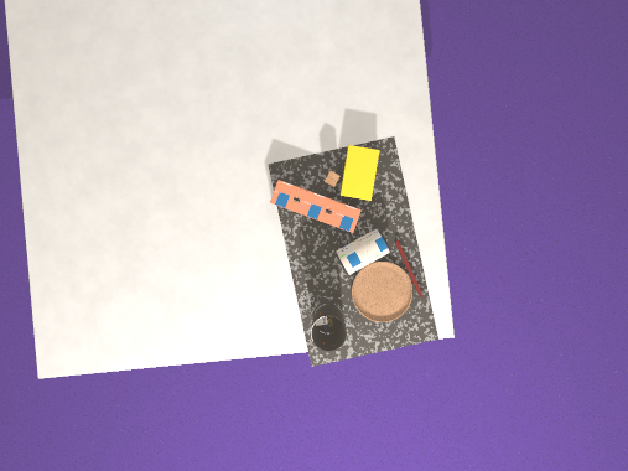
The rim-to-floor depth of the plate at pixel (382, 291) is 0.9 cm.
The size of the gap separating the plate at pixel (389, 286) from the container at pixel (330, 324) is 3.7 cm.
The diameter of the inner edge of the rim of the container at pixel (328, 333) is 7.6 cm.
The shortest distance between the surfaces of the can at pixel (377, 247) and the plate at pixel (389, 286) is 1.0 cm.
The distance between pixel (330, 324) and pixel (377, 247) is 23.5 cm.
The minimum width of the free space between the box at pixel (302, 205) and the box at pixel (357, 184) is 1.5 cm.
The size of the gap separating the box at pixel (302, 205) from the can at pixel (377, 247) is 2.0 cm.
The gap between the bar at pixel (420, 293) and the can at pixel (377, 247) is 2.1 cm.
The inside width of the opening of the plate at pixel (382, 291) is 14.6 cm.
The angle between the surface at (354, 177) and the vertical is 90 deg.
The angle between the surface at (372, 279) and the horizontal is 0 deg.
